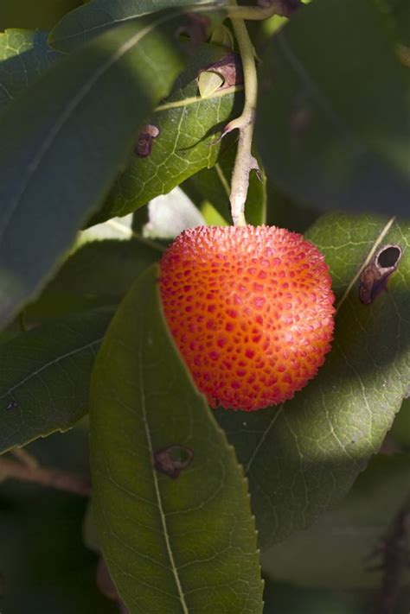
In camera coordinates, the leaf blemish located at (379, 273) has a depth of 17.2 cm.
From the lens, the strawberry tree fruit located at (248, 312) is about 15.4 cm away.
The range from the camera to the green leaf located at (176, 139) is 17.3 cm.
